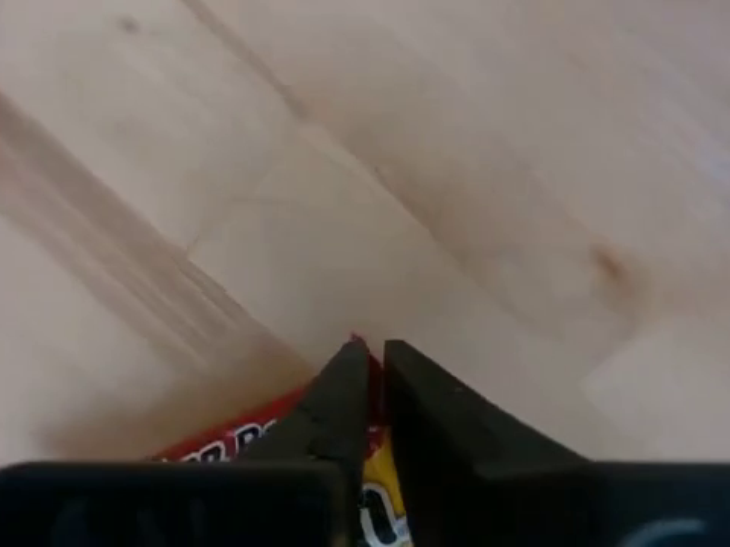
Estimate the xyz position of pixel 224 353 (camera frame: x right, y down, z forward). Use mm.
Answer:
(-38, 22, 131)

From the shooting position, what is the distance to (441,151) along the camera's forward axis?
116 millimetres

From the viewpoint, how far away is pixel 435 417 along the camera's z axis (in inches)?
2.78

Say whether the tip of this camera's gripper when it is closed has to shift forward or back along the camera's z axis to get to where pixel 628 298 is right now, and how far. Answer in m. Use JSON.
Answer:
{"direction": "forward", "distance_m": 0.020}

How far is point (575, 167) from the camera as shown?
11.8cm

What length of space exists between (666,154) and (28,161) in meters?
0.151

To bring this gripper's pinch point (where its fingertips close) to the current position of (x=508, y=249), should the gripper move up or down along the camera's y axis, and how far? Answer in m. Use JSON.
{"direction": "up", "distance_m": 0.025}

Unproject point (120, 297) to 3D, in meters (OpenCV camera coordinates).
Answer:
(-0.065, 0.006, 0.125)

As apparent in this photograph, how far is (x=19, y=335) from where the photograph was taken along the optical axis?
127 millimetres

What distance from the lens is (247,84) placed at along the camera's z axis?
0.360 feet

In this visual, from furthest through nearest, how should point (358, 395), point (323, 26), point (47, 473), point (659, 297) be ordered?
point (659, 297) > point (323, 26) > point (358, 395) > point (47, 473)

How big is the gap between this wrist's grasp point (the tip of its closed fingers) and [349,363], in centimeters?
1.9

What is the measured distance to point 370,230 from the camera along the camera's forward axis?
0.121 meters

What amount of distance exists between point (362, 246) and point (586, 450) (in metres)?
0.087

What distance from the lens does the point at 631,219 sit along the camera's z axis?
0.403ft

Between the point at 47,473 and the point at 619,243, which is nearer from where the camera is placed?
the point at 47,473

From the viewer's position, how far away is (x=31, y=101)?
10.9 centimetres

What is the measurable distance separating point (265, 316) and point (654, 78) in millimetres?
106

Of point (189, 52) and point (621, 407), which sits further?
point (621, 407)

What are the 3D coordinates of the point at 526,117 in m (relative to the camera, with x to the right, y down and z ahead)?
(0.036, -0.035, 0.115)

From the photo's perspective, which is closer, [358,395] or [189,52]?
[358,395]

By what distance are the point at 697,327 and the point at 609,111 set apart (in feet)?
0.201

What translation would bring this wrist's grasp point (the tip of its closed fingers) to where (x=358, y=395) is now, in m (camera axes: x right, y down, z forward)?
(-0.002, 0.000, -0.033)

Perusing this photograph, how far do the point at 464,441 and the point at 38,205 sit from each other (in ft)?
0.376

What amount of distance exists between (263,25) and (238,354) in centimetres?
8.1

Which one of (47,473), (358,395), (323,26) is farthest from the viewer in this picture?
(323,26)

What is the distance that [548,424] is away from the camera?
0.461 feet
